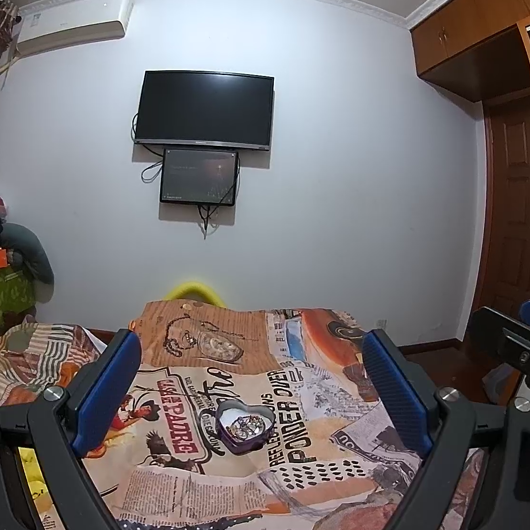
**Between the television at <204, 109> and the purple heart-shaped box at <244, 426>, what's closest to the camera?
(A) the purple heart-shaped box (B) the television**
A

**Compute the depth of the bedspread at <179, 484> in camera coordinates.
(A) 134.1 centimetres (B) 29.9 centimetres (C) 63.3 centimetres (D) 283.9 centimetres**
B

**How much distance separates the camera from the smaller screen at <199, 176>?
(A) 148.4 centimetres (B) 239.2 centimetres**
A

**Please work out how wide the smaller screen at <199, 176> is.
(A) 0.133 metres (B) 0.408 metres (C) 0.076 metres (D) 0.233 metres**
B

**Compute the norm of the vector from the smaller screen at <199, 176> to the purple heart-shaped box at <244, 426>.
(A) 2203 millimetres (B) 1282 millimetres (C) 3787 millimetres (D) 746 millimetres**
B

